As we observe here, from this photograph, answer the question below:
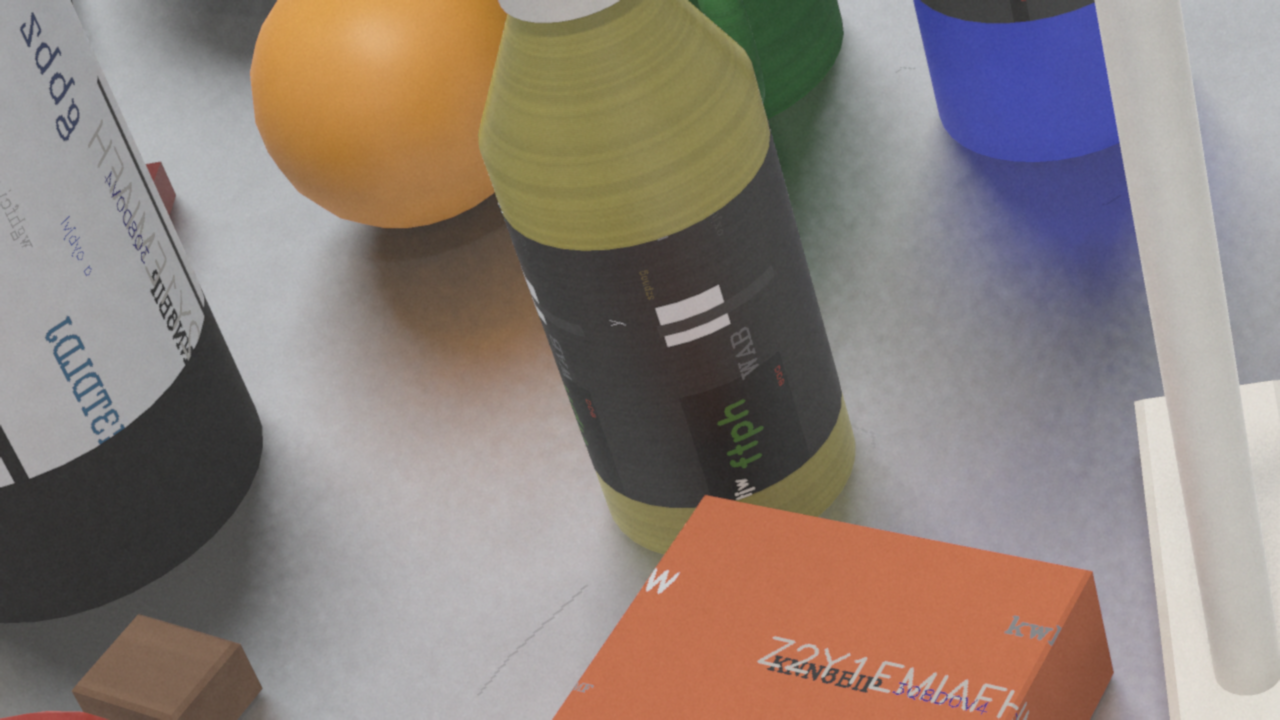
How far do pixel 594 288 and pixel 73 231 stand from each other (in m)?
0.12

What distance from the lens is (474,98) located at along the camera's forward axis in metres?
0.65

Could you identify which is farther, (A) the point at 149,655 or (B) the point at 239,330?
(B) the point at 239,330

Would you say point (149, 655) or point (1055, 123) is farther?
point (1055, 123)

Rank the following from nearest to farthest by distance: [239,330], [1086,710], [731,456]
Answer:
[1086,710], [731,456], [239,330]

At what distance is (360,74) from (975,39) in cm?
14.5

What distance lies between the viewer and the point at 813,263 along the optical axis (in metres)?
0.64

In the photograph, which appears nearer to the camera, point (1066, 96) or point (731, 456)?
point (731, 456)

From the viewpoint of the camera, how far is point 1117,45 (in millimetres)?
400

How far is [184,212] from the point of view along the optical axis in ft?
2.37

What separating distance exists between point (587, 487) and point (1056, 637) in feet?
0.46

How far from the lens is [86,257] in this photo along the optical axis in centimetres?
56.6

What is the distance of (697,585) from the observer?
1.702ft

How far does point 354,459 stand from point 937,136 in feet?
0.54

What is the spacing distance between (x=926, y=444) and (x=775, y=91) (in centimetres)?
13.9

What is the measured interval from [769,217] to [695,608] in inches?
3.07

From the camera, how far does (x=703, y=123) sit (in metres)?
0.51

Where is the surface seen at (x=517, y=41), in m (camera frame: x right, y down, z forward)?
(-0.023, -0.060, 0.509)

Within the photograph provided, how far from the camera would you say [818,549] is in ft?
1.70

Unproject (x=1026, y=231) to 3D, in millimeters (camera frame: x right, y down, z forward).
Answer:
(89, -30, 624)

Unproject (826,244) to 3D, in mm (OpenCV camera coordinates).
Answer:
(44, -27, 640)

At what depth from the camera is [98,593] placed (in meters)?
0.60

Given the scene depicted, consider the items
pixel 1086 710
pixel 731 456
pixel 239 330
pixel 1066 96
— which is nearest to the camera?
pixel 1086 710
